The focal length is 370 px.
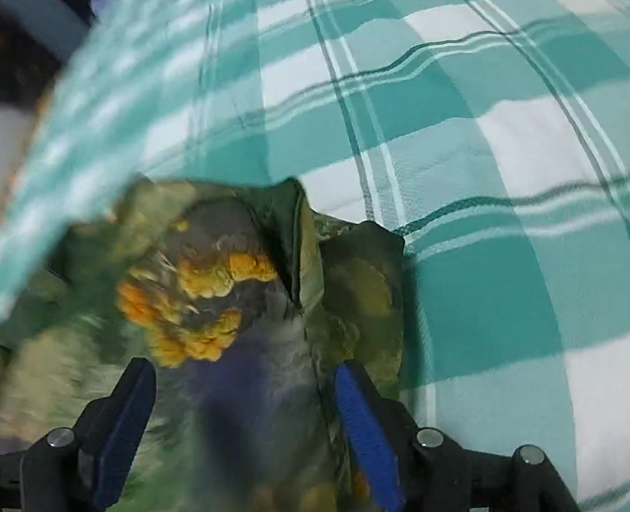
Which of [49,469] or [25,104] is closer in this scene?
[49,469]

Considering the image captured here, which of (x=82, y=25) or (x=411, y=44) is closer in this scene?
(x=411, y=44)

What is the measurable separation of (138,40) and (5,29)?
6.270 feet

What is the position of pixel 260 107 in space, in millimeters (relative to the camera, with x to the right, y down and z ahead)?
(-49, -145, 342)

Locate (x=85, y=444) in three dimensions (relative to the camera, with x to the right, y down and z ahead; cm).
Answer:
(-4.9, 4.2, 6.3)

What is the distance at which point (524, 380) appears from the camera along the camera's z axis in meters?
0.158

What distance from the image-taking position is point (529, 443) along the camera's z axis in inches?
5.57

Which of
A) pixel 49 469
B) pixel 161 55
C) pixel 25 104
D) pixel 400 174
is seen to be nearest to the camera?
pixel 49 469

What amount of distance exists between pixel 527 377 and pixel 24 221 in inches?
28.55

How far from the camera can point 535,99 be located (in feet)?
0.734

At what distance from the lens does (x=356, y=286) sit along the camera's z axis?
6.82 inches

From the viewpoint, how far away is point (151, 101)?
1.515 feet

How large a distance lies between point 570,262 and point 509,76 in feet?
0.513

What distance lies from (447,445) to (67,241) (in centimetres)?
40.2

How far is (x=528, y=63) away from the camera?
238 millimetres

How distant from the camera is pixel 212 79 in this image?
40.7cm

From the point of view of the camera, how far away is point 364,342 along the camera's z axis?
16.4 centimetres
